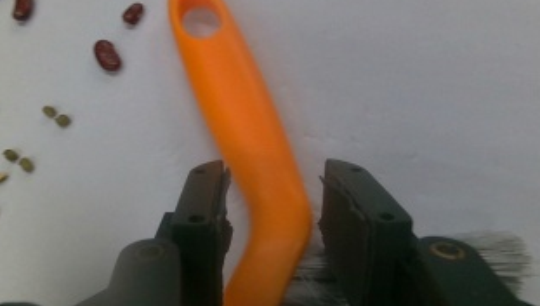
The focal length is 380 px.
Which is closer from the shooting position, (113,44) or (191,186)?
(191,186)

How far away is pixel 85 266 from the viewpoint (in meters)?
0.122

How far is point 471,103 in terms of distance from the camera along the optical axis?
139 millimetres

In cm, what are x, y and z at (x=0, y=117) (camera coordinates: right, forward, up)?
(-10.8, 14.4, 1.4)

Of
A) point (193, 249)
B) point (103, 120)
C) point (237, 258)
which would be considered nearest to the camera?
point (193, 249)

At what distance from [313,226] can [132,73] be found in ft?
0.318

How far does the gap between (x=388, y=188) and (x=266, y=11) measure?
0.281 feet

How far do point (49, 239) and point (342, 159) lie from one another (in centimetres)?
10.6

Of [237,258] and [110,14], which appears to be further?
[110,14]

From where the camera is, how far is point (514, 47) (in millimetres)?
146

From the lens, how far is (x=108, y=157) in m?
0.136

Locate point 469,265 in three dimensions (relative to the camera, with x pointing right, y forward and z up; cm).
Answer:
(3.3, 6.4, -1.8)

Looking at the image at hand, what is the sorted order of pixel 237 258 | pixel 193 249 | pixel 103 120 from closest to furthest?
pixel 193 249, pixel 237 258, pixel 103 120

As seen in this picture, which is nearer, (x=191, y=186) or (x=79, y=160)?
(x=191, y=186)

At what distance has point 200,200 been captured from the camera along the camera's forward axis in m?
0.078

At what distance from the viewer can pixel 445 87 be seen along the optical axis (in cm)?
14.1

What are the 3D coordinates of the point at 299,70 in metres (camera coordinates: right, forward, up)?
(0.011, 0.146, 0.031)

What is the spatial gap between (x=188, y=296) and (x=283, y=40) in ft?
0.360

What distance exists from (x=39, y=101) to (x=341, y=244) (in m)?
0.132

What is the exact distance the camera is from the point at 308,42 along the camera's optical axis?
15.1cm

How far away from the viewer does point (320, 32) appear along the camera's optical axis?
15.2 cm

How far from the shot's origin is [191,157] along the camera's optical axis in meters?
0.135

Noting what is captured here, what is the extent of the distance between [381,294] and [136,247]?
0.153 feet
